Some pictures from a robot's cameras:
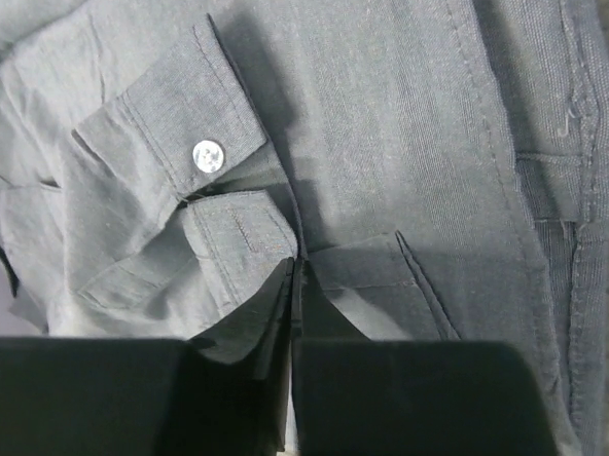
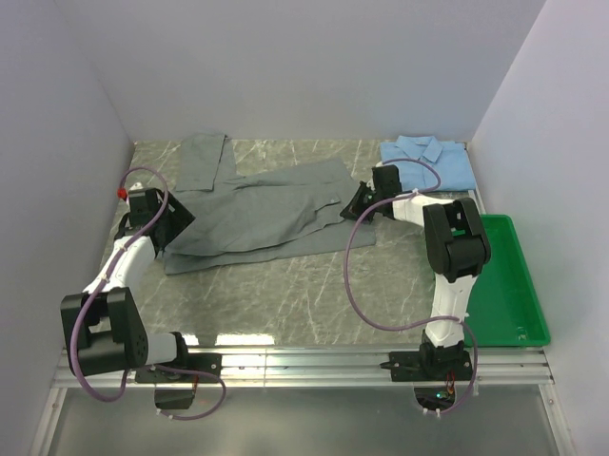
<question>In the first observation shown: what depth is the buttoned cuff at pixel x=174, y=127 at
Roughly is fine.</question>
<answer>About 15 centimeters.</answer>
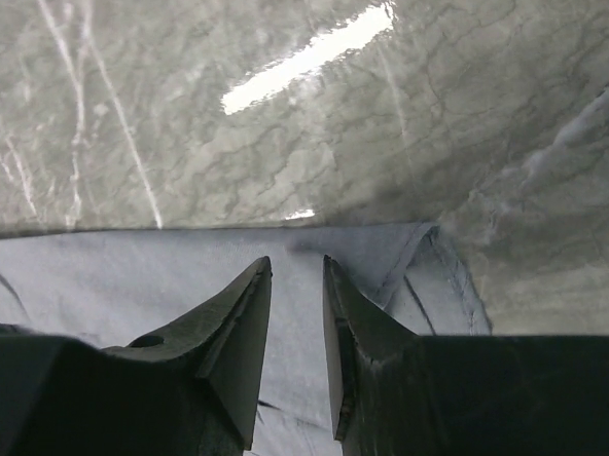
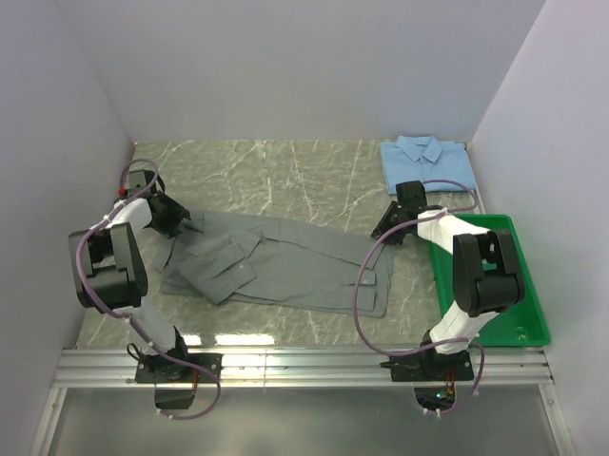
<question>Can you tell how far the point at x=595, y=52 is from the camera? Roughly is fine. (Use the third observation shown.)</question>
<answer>Maybe 10 centimeters.</answer>
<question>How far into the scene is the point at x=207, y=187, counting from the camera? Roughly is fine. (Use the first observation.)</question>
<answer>The point at x=207, y=187 sits about 16 centimeters away.</answer>
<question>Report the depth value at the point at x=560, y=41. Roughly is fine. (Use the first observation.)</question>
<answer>Somewhere near 8 centimeters.</answer>
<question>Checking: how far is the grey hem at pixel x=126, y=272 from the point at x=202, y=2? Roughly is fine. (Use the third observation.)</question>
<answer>I'd say 16 centimeters.</answer>
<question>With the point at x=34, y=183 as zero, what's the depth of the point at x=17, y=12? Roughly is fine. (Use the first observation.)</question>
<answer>Looks like -12 centimeters.</answer>
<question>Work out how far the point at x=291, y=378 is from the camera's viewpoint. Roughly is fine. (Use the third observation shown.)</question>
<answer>About 21 centimeters from the camera.</answer>
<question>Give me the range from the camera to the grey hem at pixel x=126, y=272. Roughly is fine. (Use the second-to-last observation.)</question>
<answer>Roughly 23 centimeters from the viewpoint.</answer>
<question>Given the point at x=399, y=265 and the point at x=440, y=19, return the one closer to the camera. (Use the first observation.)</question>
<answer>the point at x=440, y=19</answer>
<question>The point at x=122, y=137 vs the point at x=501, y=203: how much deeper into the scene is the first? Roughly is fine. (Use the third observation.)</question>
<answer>Around 6 centimeters, I think.</answer>
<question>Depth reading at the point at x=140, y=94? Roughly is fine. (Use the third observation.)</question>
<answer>The point at x=140, y=94 sits about 17 centimeters away.</answer>
